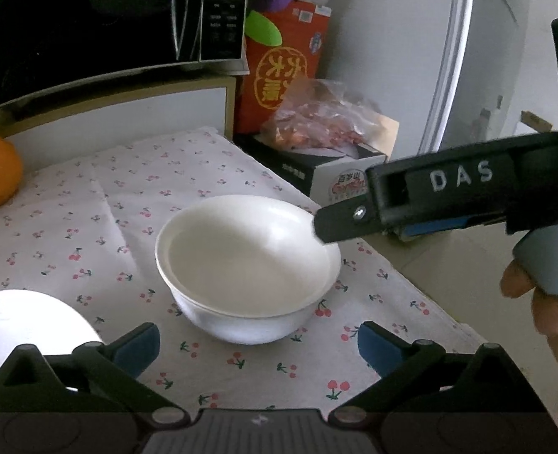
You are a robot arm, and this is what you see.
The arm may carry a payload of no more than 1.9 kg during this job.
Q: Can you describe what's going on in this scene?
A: White round dishware sits on a table with a light, red-printed covering, and black gripper jaws reach in from the bottom edge. Another dark tool and part of a hand come in from the right. Behind the table are a black appliance, a red item with yellow markings and some clear plastic wrapping.
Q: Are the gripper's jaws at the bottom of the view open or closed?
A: They are open.
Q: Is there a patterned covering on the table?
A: Yes, the table has a light covering with a small red print.
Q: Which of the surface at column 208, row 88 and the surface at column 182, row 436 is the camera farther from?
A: the surface at column 208, row 88
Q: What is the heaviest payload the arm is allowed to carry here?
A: 1.9 kg
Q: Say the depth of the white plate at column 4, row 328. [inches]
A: around 5.2 inches
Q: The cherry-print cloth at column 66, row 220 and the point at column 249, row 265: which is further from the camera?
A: the cherry-print cloth
